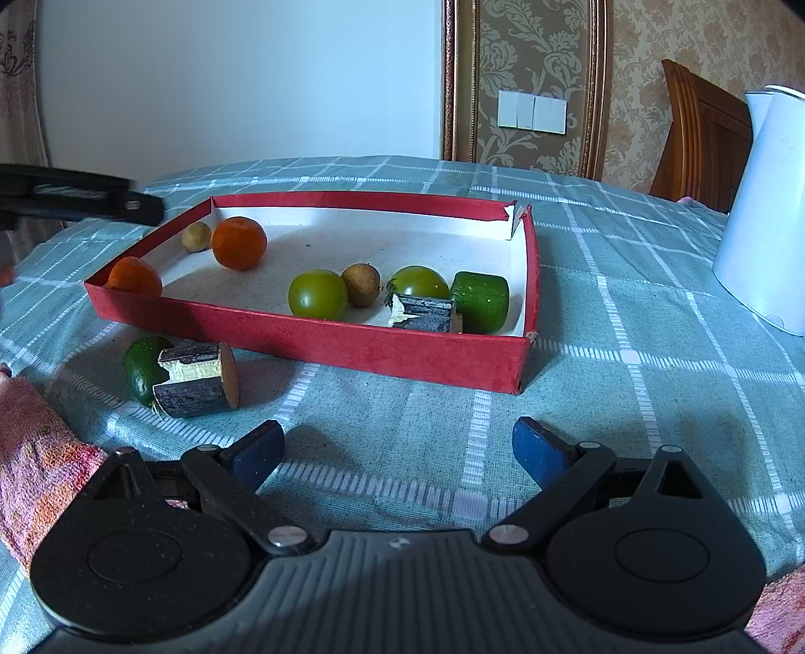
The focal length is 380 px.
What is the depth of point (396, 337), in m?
0.165
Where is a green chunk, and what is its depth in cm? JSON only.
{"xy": [479, 296], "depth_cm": 19.5}
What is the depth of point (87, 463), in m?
0.115
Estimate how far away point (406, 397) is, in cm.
17.8
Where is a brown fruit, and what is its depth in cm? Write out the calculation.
Location: (361, 277)
Edges: (356, 263), (369, 305)
Size in pixels = sqrt((369 - 356)**2 + (305 - 263)**2) = 44 px
True size ~ 2.7 cm
Distance from the camera = focal length * true size / size in pixels = 380 * 2.7 / 44 = 23.3 cm
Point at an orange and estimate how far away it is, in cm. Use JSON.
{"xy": [239, 241], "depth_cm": 26.2}
